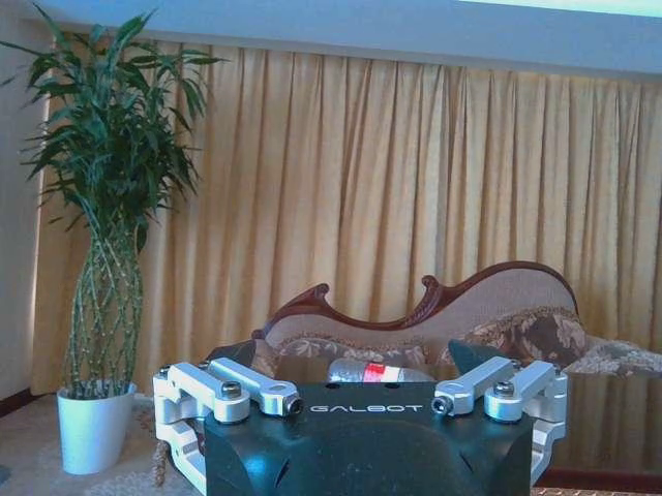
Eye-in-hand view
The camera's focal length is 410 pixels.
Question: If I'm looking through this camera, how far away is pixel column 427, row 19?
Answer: 2.05 meters.

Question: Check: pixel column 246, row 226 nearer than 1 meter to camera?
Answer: No.

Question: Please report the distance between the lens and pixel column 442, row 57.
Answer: 2.56 meters.

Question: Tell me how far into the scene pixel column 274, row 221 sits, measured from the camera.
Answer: 2.64 meters.

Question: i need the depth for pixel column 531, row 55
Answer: 2.37 meters.

